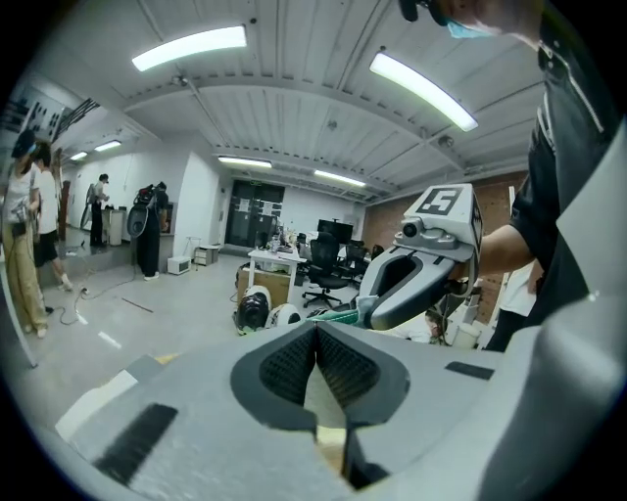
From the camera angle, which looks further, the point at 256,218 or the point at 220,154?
the point at 256,218

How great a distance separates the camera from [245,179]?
14.535 feet

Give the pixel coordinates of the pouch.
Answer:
(339, 314)

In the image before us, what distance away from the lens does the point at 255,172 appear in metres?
4.25

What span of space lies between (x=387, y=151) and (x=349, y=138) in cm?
79.9

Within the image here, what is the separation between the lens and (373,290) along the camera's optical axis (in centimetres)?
14.1

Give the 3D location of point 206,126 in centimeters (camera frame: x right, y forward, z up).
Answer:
(-217.6, 208.5, 248.3)

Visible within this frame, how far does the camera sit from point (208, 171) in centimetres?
301.3

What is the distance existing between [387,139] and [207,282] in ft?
13.26

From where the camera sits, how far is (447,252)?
119mm

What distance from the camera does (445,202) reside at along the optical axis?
131 mm

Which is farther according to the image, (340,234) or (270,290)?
(340,234)

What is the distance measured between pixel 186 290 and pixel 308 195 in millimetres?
4151

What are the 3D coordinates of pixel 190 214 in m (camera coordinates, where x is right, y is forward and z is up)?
(-2.709, 2.673, 0.746)

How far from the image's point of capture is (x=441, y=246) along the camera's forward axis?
127 mm

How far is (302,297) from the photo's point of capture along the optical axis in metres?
2.54

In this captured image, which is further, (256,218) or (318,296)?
(256,218)

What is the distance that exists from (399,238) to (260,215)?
495.3 centimetres
